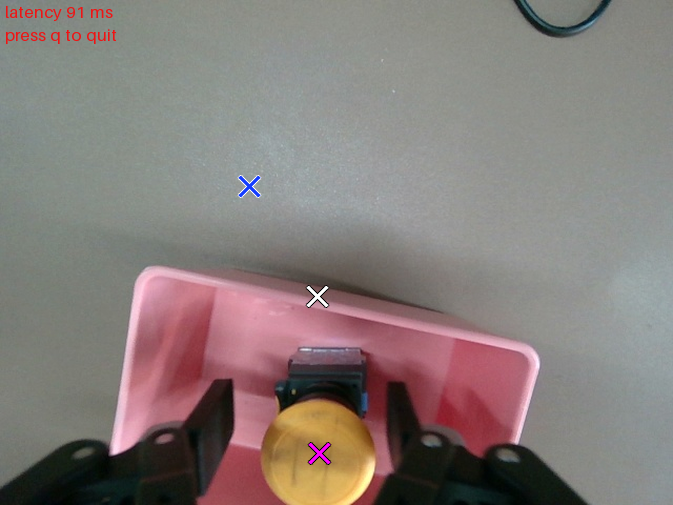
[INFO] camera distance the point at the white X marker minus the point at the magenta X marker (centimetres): 2.3
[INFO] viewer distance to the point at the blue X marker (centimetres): 20.8
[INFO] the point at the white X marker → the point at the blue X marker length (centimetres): 8.2
